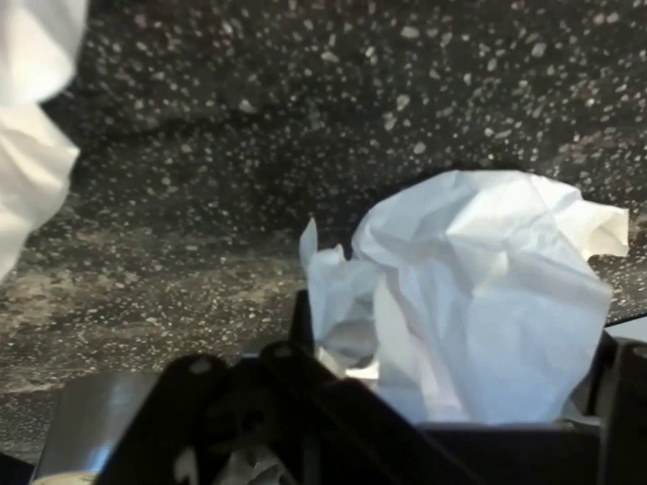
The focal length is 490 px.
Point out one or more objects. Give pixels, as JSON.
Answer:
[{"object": "crumpled paper", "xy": [498, 289]}]

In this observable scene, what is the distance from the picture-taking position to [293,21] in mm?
109

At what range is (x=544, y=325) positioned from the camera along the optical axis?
132 mm

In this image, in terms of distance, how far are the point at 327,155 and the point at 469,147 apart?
0.040 meters

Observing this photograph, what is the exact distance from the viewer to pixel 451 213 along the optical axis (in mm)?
143

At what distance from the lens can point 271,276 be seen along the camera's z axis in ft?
0.620

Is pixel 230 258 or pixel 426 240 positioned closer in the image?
pixel 426 240

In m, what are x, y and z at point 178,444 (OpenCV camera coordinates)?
(-0.026, 0.036, 0.088)

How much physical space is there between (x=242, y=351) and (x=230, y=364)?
0.63 inches

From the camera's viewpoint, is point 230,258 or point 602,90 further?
point 230,258

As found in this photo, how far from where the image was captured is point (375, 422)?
0.087 m

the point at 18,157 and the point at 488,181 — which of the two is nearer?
the point at 18,157

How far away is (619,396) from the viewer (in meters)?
0.095

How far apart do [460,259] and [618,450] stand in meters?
0.069

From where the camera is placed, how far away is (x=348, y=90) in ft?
0.405

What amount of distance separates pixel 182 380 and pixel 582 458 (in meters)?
0.079

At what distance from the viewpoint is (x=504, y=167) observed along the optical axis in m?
0.145

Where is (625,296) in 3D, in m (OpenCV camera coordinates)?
(0.128, 0.023, 0.205)
